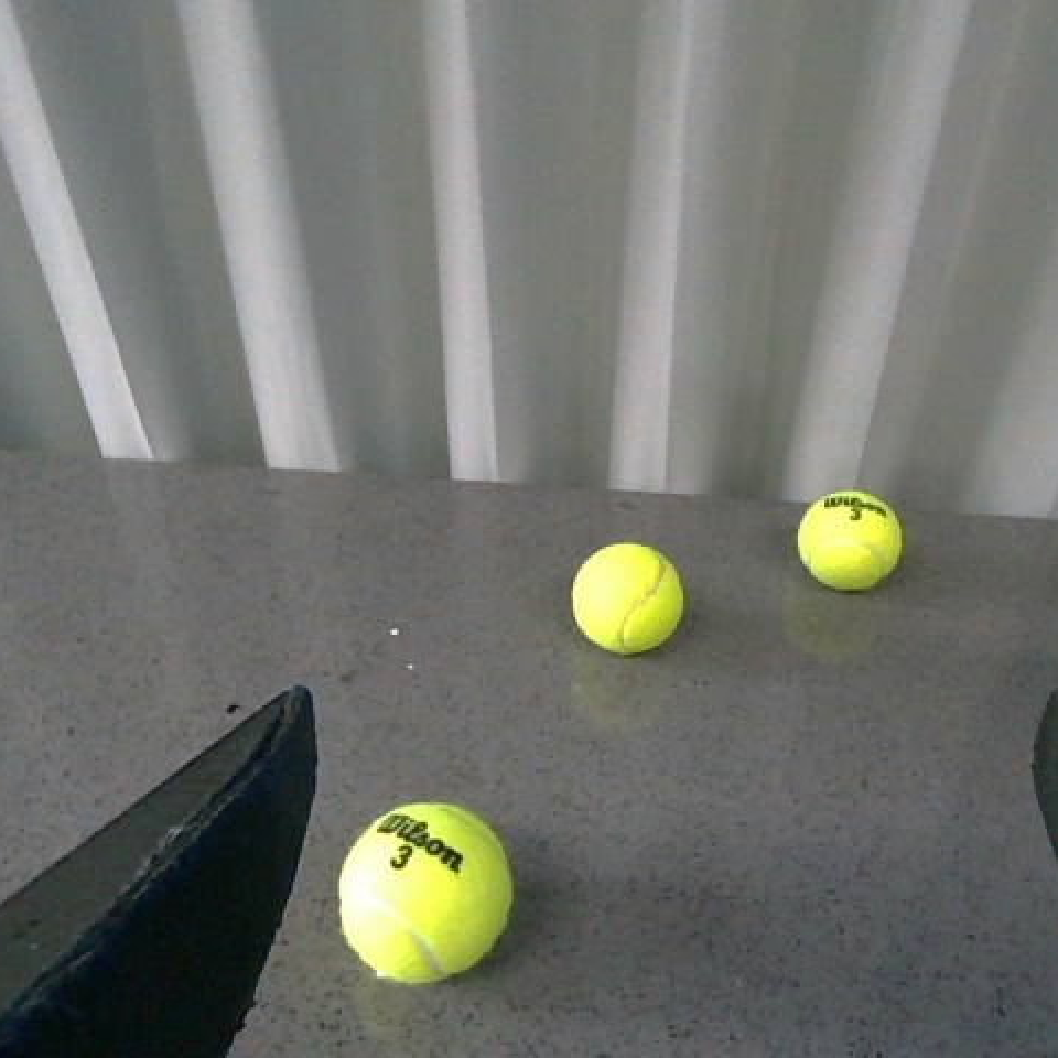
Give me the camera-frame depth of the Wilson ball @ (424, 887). 321 millimetres or so.
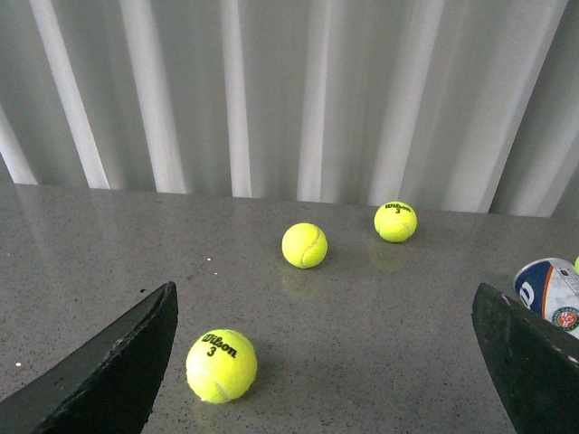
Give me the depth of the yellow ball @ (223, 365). 321 millimetres or so.
